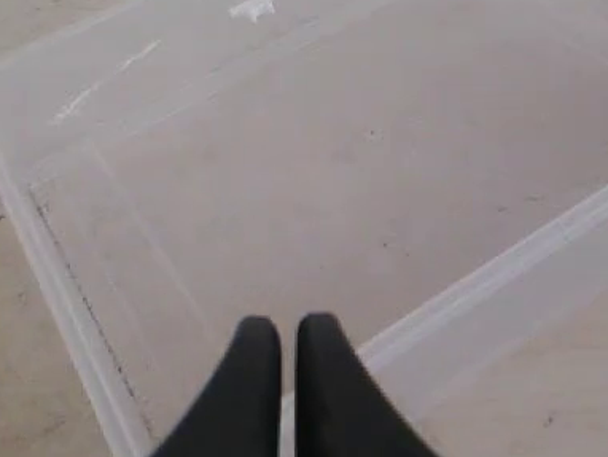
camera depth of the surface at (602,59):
15.3 inches
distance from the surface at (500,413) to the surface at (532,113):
6.2 inches
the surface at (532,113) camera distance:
14.6 inches
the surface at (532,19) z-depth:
16.6 inches
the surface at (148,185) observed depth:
15.3 inches
